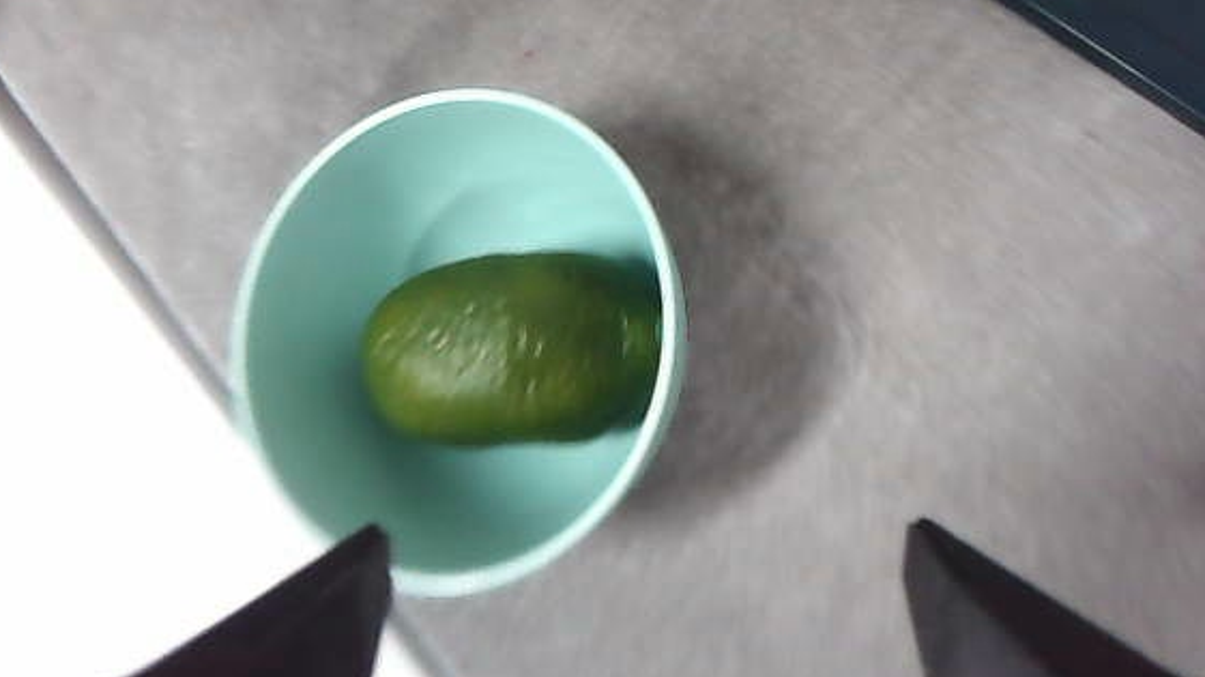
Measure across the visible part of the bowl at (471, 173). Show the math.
Physical size ≈ 11.7 cm
Edges: (294, 502), (628, 168)
Size in pixels = √((628 − 294)² + (502 − 168)²) = 472 px
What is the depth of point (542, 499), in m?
0.258
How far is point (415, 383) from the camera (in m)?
0.238
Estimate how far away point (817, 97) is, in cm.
26.6
